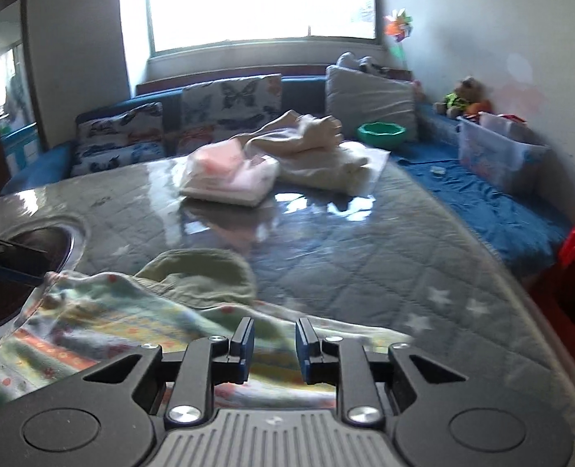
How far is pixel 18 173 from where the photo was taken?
1.231 m

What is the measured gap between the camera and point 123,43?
1581mm

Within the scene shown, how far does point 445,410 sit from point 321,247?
0.875ft

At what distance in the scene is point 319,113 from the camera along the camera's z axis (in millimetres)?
1903

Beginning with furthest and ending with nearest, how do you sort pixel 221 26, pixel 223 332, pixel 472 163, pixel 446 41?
pixel 221 26, pixel 446 41, pixel 472 163, pixel 223 332

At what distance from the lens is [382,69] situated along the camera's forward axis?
1.891m

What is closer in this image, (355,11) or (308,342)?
(308,342)

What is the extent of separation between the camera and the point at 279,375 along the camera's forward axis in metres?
0.173

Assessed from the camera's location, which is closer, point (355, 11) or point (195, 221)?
point (195, 221)

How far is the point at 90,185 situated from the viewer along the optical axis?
52.3 centimetres

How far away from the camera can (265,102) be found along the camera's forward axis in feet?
5.788

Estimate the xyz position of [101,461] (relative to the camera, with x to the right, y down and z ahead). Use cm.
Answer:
(-3.2, 3.9, 3.4)

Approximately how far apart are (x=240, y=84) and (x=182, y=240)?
166.0 cm

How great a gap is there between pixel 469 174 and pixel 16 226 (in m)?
1.685

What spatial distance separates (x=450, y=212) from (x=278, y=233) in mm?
236

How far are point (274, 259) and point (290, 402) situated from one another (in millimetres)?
164

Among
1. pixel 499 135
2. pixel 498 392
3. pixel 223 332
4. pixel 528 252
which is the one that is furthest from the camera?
pixel 499 135

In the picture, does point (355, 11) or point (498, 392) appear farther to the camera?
point (355, 11)

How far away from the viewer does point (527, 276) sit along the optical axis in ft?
2.532

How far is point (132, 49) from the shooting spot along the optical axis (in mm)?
1764

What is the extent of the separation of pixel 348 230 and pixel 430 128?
1.738m

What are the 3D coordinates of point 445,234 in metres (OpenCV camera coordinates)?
(0.188, -0.001, 0.330)

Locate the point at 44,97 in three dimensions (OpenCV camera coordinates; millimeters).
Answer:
(-1807, -1073, 1597)
